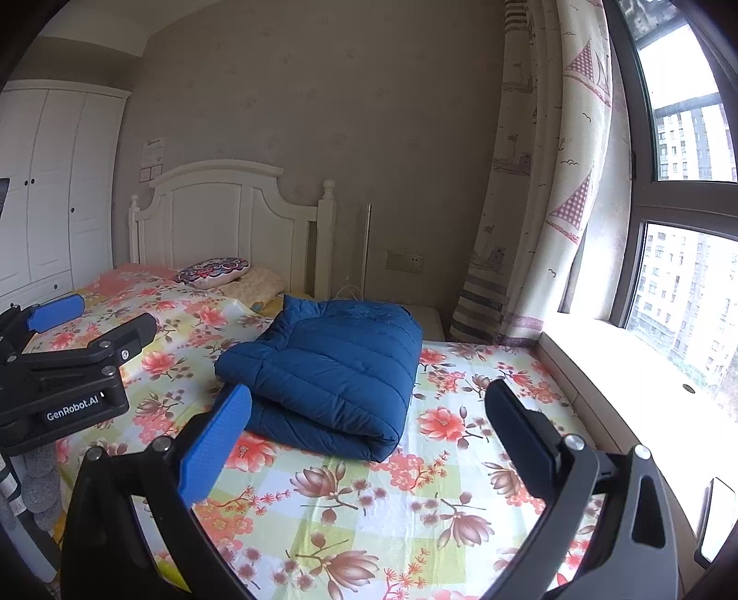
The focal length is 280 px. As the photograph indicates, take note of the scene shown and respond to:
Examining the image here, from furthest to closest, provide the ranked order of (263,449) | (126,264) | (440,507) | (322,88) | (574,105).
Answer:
(126,264), (322,88), (574,105), (263,449), (440,507)

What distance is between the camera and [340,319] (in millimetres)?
481

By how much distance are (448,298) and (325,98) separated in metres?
1.17

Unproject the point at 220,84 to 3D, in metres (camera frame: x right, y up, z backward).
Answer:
(-0.886, 1.318, -1.162)

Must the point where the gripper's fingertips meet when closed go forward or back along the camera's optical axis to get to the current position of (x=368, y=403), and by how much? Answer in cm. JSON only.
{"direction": "forward", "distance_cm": 18.2}

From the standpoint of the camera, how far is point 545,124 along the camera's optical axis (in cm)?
57.8

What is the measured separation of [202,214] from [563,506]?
1.74 metres

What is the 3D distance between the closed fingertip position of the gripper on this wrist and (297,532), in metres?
0.23

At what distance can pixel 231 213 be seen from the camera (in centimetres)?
134.1

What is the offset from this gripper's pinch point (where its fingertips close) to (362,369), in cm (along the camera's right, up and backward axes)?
(-0.7, -4.7, -22.9)

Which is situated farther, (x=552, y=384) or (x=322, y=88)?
(x=322, y=88)

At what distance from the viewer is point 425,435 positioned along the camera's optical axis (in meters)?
0.37

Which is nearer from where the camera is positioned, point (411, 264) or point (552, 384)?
point (552, 384)

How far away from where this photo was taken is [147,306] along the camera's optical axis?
545 millimetres

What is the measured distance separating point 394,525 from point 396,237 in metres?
1.18

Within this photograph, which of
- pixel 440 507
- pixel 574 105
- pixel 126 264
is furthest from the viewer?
pixel 126 264

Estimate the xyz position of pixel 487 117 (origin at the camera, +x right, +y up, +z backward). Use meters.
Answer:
(0.559, 0.861, -1.031)

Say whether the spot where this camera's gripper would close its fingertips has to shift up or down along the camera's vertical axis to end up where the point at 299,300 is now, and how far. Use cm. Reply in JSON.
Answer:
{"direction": "up", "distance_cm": 4.2}

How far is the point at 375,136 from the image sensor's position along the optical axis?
1.17 metres

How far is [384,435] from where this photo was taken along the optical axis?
11.64 inches

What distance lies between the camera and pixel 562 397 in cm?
44.7

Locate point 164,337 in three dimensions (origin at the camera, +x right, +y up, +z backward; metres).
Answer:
(-0.437, -0.072, -0.498)

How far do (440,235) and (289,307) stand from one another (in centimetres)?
95.9

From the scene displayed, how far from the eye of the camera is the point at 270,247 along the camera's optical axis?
53.72 inches

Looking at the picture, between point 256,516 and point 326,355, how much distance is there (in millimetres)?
223

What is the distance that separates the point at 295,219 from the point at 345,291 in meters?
0.43

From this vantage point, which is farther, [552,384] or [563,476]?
[552,384]
